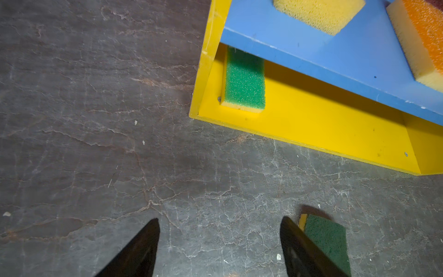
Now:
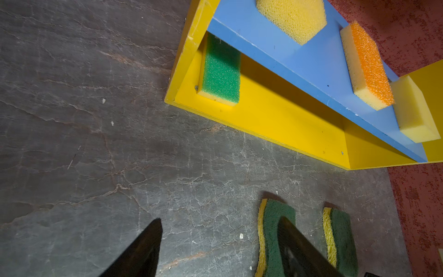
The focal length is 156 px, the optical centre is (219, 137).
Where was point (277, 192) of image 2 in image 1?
[319, 206]
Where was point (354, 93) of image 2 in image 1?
[415, 80]
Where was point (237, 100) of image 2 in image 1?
[262, 106]
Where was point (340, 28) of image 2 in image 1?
[387, 3]
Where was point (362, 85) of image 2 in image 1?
[428, 69]
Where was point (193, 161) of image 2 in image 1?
[221, 174]
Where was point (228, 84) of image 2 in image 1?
[252, 91]
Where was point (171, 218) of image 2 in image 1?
[200, 235]
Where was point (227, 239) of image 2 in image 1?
[262, 259]
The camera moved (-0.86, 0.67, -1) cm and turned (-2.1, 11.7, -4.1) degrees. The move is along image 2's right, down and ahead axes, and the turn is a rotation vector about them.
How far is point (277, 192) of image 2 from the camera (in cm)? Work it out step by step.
Match in image 1: (319, 206)
Lens distortion: small
With the camera's turn undone = (319, 206) rotated by (2.1, -11.7, 4.1) degrees = (273, 198)
Shift in y = 198 - 192 = 6 px, too small to triangulate
Depth by eye ~ 29.5 cm
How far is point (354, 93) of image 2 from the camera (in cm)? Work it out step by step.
Match in image 1: (415, 80)
Lens distortion: small
With the camera's turn undone = (415, 80) rotated by (2.1, -11.7, 4.1) degrees = (353, 96)
Shift in y = 96 - 93 = 3 px, too small to triangulate
Depth by eye ~ 21.5 cm
